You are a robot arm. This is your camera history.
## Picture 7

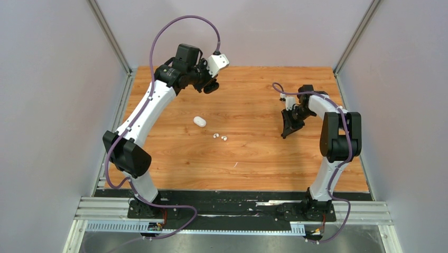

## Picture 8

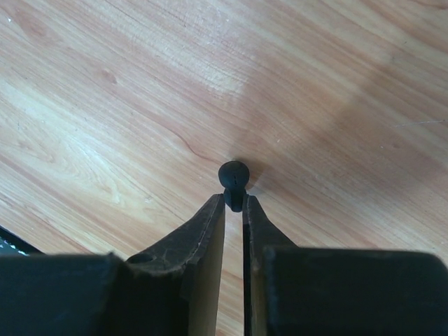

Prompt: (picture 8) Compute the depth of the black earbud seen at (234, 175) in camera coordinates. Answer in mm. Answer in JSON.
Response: {"result_mm": 155}

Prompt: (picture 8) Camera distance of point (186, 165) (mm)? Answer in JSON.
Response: {"result_mm": 175}

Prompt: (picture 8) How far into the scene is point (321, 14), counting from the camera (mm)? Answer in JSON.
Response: {"result_mm": 105}

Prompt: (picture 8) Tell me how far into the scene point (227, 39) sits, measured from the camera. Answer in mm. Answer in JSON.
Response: {"result_mm": 124}

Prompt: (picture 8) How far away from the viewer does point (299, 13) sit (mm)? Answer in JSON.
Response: {"result_mm": 107}

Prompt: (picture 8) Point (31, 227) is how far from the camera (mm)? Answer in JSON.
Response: {"result_mm": 313}

